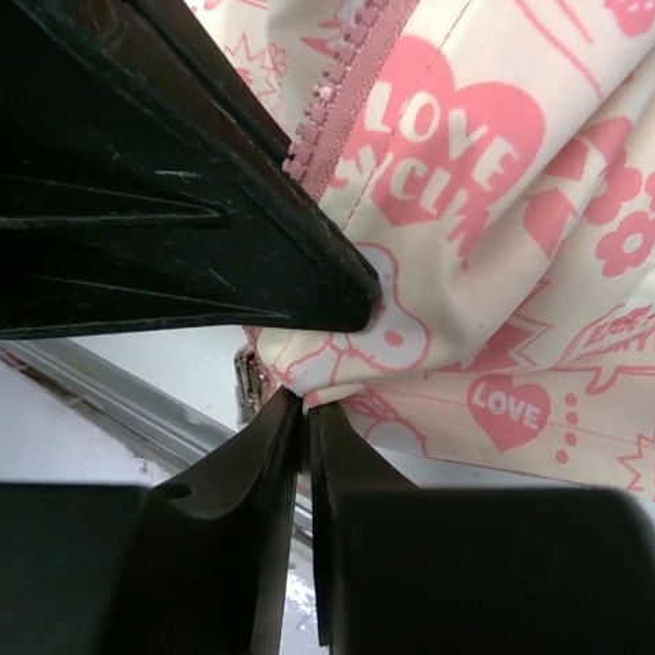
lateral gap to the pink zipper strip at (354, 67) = 11mm right
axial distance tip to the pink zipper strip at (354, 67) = 14mm
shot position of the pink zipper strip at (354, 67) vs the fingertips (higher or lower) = higher
